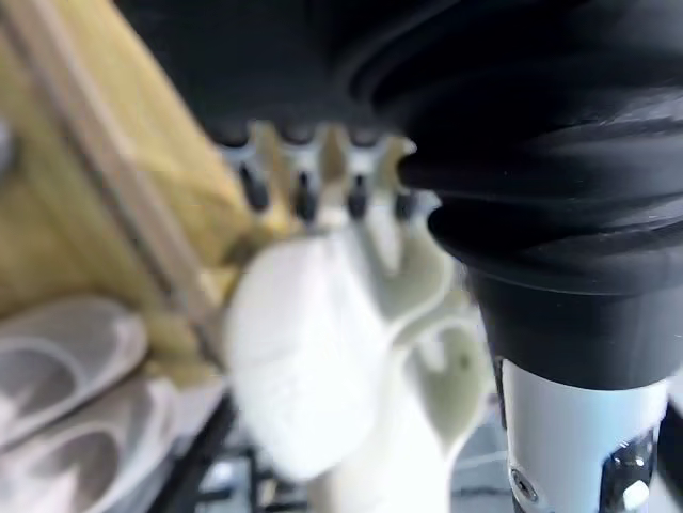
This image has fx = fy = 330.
depth of the spot at (451, 183) ... 6 centimeters
the spot at (54, 109)-the spot at (517, 381) closer to camera ... the spot at (517, 381)
viewer distance to the spot at (476, 265) ... 7 centimeters
the spot at (529, 478) distance from viewpoint ... 10 centimeters
